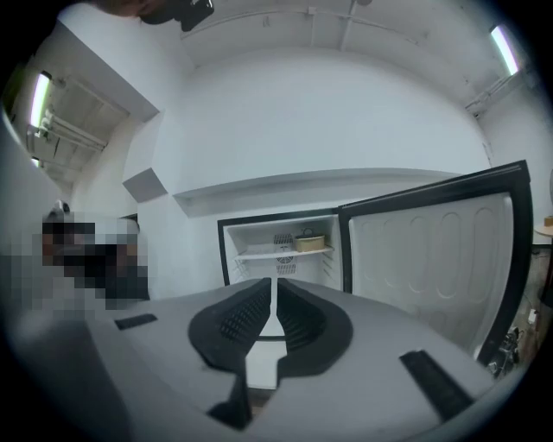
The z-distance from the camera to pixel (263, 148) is 727mm.
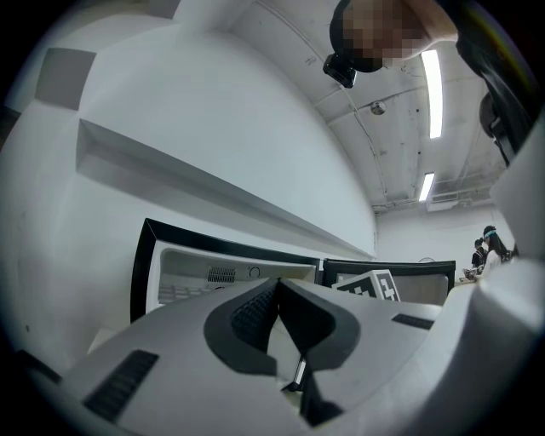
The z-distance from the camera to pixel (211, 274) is 354mm.
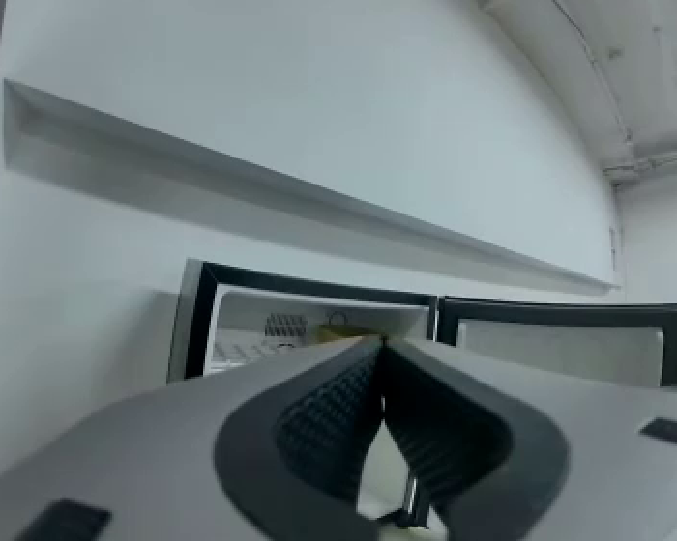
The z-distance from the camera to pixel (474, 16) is 1226mm.
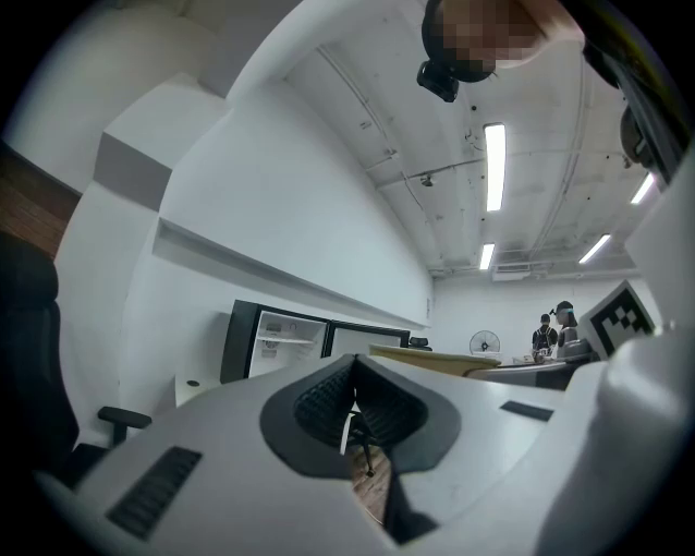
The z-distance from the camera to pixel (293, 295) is 1272mm.
